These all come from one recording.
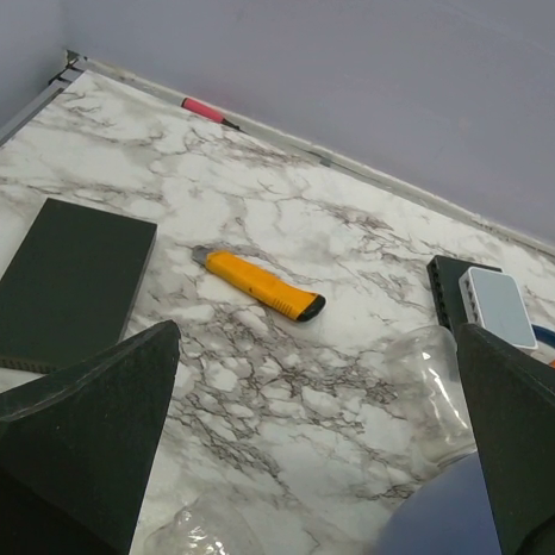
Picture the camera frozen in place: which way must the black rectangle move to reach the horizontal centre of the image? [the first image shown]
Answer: right
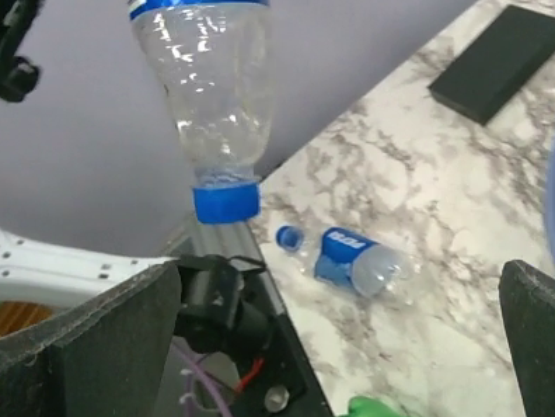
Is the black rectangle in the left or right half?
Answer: right
